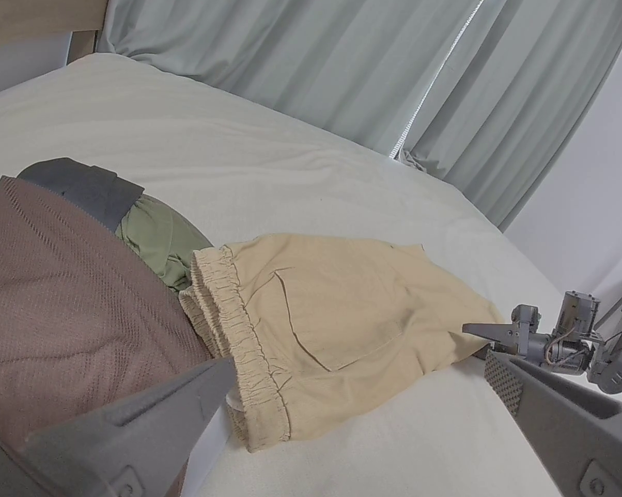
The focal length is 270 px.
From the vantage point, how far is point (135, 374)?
0.152 meters

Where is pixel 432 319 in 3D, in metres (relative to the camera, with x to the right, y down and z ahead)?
(0.167, 0.103, 0.348)

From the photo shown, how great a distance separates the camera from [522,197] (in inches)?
67.75

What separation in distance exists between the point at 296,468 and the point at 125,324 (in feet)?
0.546

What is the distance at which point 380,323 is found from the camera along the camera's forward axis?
0.999ft

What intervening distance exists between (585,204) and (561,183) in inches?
9.88

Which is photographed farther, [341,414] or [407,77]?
[407,77]

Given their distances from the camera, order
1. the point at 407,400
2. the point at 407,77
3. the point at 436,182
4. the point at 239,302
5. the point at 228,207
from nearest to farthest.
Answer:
the point at 239,302, the point at 407,400, the point at 228,207, the point at 407,77, the point at 436,182

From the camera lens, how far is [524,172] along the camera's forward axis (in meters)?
1.557

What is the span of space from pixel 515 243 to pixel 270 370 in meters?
2.319

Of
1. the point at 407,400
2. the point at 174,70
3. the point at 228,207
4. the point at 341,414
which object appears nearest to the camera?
the point at 341,414

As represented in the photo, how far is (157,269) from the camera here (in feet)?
0.769

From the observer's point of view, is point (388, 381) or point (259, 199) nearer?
point (388, 381)

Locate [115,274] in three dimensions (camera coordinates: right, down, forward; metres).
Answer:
(-0.156, 0.023, 0.193)

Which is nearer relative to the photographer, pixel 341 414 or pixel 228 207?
pixel 341 414

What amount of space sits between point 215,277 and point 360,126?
121.6 cm

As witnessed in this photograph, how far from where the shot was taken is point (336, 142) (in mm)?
1044

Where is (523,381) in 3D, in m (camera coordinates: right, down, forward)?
(0.066, 0.045, 0.064)

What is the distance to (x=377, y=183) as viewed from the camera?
82.3 cm

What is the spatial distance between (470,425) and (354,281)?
235 millimetres

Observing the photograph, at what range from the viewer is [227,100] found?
33.93 inches

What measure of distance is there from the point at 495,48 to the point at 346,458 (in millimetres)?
1634

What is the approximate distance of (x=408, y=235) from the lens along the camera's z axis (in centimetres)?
60.7
